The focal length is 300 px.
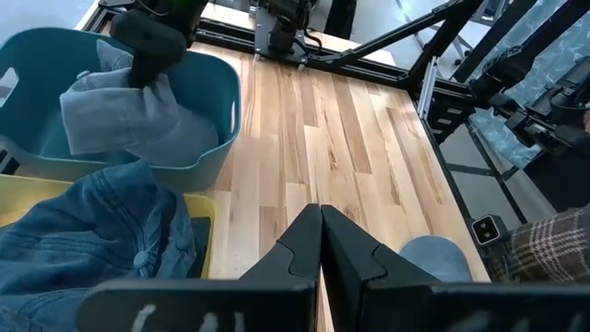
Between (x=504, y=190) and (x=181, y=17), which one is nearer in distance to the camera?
(x=181, y=17)

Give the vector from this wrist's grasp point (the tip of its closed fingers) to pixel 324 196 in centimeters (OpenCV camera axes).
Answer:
(3.7, 2.9, 40.3)

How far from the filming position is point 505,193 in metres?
2.215

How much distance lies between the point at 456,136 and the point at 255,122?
238.6 cm

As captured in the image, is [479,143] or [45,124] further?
[479,143]

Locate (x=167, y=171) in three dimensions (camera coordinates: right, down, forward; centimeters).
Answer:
(-14.6, 0.4, 33.6)

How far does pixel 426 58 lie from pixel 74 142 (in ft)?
2.478

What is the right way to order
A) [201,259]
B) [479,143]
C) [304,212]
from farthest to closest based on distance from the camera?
[479,143]
[201,259]
[304,212]

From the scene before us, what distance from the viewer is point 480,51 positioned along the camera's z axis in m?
2.687

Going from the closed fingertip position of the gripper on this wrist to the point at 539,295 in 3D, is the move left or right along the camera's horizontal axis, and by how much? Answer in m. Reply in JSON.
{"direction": "right", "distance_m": 0.019}

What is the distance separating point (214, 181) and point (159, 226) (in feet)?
0.462

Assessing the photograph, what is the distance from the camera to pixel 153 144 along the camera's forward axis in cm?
39.1

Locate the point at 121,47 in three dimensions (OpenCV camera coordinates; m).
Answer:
(-0.240, -0.165, 0.404)

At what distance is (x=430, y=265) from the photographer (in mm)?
446

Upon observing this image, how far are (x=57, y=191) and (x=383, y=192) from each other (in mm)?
491

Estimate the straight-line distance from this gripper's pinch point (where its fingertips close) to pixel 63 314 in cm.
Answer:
22.5

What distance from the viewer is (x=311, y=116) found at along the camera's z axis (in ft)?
2.060

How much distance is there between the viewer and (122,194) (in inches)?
11.46

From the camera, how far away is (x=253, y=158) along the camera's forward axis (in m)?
0.513

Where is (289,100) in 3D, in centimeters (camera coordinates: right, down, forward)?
(-1.7, -14.5, 63.6)

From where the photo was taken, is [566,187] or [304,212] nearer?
[304,212]

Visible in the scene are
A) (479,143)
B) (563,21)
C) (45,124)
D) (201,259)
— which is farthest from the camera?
(479,143)

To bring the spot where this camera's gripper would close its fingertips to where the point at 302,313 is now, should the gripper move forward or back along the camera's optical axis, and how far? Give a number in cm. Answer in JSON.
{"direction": "back", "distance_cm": 7.4}

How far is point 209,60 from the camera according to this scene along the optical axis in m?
0.434

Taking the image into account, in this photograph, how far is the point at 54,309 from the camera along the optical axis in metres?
0.213

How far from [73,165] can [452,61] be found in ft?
11.695
